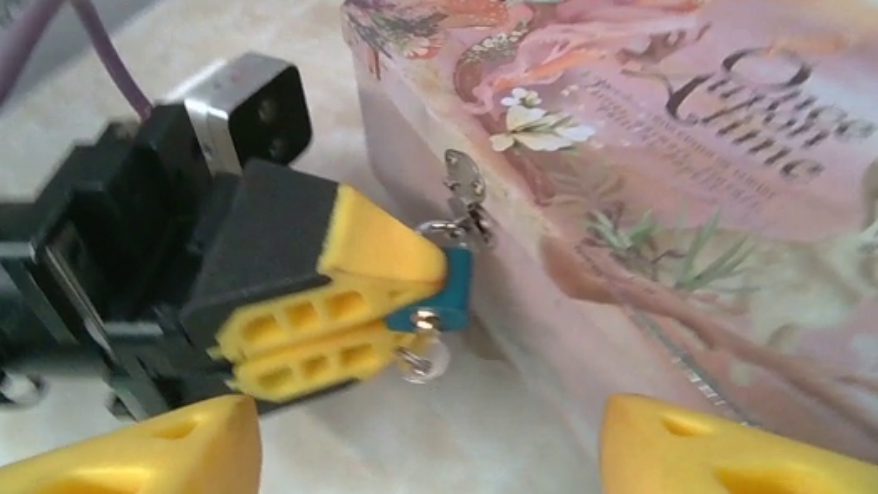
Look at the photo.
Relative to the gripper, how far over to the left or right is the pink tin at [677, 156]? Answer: right by 0.074 meters
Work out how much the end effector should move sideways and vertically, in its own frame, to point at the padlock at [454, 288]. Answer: right by 0.008 meters, down by 0.040 meters
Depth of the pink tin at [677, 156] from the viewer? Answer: 0.195 meters
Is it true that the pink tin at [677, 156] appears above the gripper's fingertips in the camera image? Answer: yes
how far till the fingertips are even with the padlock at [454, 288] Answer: 0.091 meters
